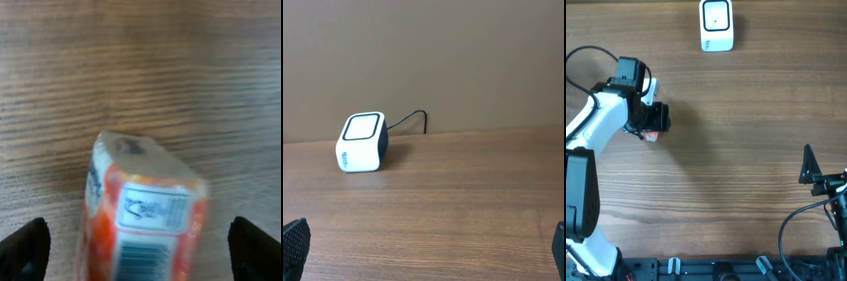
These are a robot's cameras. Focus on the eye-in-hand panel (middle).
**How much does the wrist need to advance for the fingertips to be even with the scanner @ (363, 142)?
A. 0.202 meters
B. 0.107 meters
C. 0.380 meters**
C.

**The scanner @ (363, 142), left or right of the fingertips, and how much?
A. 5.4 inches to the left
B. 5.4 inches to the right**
A.

